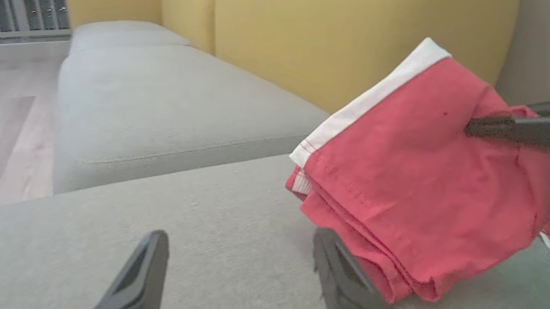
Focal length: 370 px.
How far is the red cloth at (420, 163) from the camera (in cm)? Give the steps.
Physical span: about 14.8 cm
Edges: (358, 97), (508, 256)
Apparent span = sqrt((508 - 358)^2 + (256 - 97)^2) = 219 px
Depth = focal length * physical span / apparent span = 370 * 14.8 / 219 = 25.0 cm
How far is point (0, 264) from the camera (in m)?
0.297
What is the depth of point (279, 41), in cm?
104.9
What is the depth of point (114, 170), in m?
0.584
